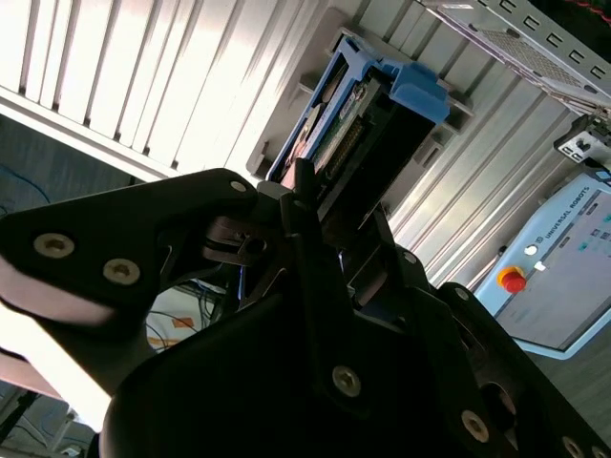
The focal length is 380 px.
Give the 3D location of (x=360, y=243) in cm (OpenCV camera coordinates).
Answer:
(2.0, 0.6, 13.8)

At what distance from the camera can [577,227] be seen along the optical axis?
499 millimetres

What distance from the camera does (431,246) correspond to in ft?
1.837

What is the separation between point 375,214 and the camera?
14.2cm

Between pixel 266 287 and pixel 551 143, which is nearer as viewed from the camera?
pixel 266 287

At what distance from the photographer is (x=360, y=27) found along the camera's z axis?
41.1cm

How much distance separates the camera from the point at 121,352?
0.070 metres

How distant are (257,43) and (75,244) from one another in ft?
1.362

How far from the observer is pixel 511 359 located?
101mm

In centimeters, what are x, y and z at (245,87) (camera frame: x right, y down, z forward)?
(-7.1, -16.8, 45.3)

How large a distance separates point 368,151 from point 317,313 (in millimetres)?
68

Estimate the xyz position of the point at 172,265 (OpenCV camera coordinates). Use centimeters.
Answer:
(-3.4, 1.0, 9.8)

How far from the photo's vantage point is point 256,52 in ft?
1.417

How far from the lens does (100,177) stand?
4.689ft

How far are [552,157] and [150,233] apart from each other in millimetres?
544

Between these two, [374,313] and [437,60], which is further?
[437,60]

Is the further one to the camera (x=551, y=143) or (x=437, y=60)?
(x=551, y=143)

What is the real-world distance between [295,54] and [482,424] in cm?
43.3

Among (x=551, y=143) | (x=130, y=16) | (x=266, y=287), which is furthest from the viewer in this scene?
(x=551, y=143)

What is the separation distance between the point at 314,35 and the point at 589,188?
0.383 metres

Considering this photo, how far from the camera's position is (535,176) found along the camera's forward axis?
1.635ft

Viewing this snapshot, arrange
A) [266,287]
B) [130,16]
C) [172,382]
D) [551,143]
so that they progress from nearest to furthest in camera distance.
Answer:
1. [172,382]
2. [266,287]
3. [130,16]
4. [551,143]

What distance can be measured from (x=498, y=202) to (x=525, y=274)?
112 mm
